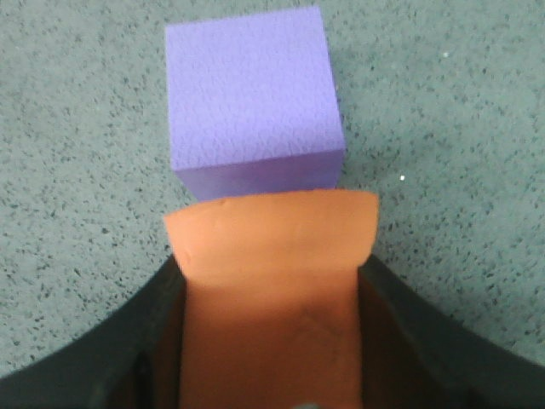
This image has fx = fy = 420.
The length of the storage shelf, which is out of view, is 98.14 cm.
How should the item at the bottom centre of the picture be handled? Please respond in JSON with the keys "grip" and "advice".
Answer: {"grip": "firm but gentle, from opposite sides", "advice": "Keep it steady and avoid knocking the item beyond it."}
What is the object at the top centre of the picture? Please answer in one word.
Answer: Cube
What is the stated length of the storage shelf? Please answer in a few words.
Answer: 98.14 cm
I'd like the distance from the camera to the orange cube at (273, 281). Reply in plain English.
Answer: The orange cube at (273, 281) appears at a camera distance of 0.103 metres.
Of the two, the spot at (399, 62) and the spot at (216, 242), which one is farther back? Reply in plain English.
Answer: Between the spot at (399, 62) and the spot at (216, 242), the object deeper in the scene is the spot at (399, 62).
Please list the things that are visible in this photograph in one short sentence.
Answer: A purple cube and an orange object between dark gripper fingers are visible above a speckled grey surface.
